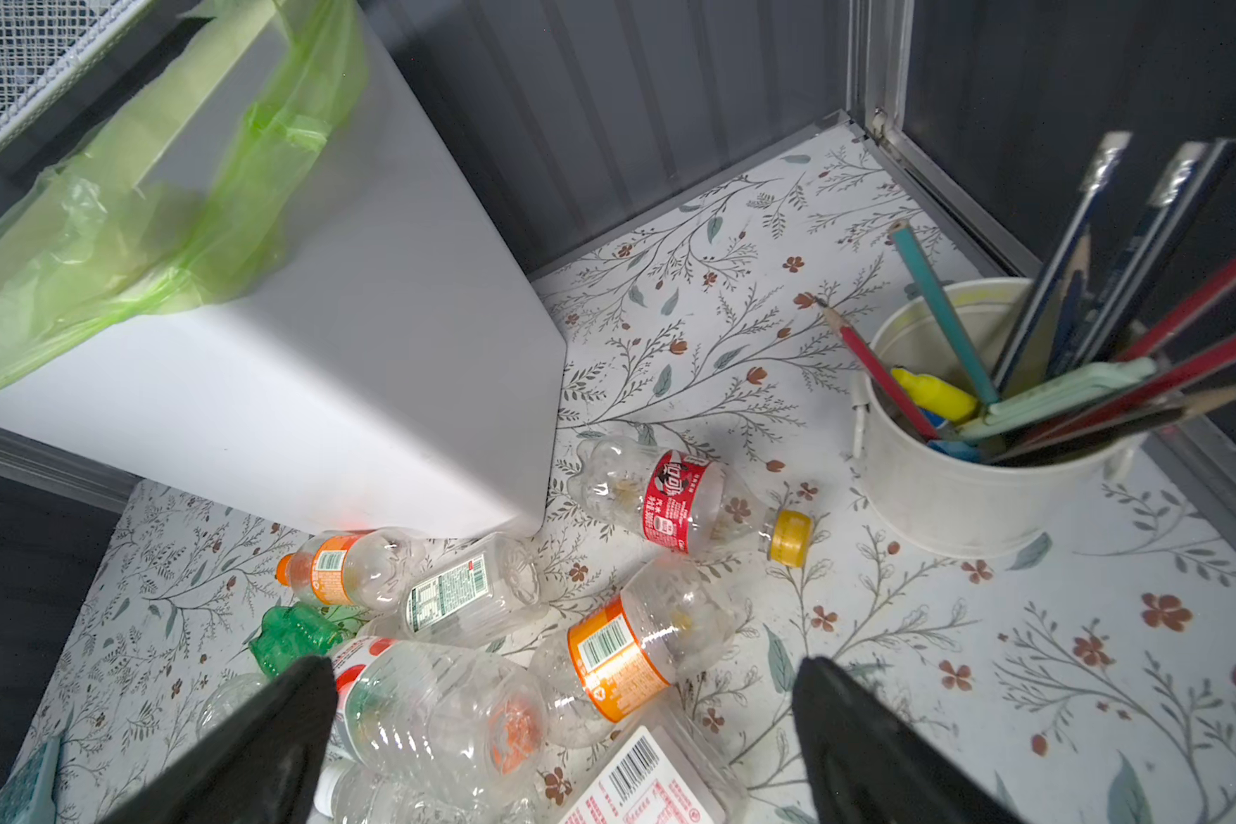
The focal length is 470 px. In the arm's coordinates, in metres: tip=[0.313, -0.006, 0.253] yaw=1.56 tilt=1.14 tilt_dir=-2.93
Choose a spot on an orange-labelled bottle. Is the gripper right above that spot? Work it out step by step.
Orange-labelled bottle: at (615, 659)
Where the gripper would land: (740, 738)
Error right in the picture ~ -0.054 m
Error up in the picture ~ 0.035 m
Picture right, in the arm's axes = (cos(yaw), sin(yaw)) = (cos(1.56), sin(1.56)) = (0.011, 1.000)
Picture up, in the arm's axes = (-sin(yaw), cos(yaw)) = (-1.000, 0.011)
Move = error right * picture right + error up * picture up = -0.054 * (0.011, 1.000) + 0.035 * (-1.000, 0.011) = (-0.036, -0.054) m
New position = tip + move = (0.313, -0.006) + (-0.036, -0.054) = (0.277, -0.060) m
Length of the move = sqrt((-0.036)**2 + (-0.054)**2) = 0.065 m
Lined up (within 0.02 m)? 0.065 >= 0.02, so no
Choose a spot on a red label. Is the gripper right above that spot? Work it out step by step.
Red label: at (682, 497)
Where the gripper would land: (740, 738)
Error right in the picture ~ -0.001 m
Error up in the picture ~ 0.116 m
Picture right, in the arm's axes = (cos(yaw), sin(yaw)) = (cos(1.56), sin(1.56)) = (0.011, 1.000)
Picture up, in the arm's axes = (-sin(yaw), cos(yaw)) = (-1.000, 0.011)
Move = error right * picture right + error up * picture up = -0.001 * (0.011, 1.000) + 0.116 * (-1.000, 0.011) = (-0.116, 0.000) m
New position = tip + move = (0.313, -0.006) + (-0.116, 0.000) = (0.197, -0.006) m
Length of the move = sqrt((-0.116)**2 + 0.000**2) = 0.116 m
Lined up (within 0.02 m)? 0.116 >= 0.02, so no
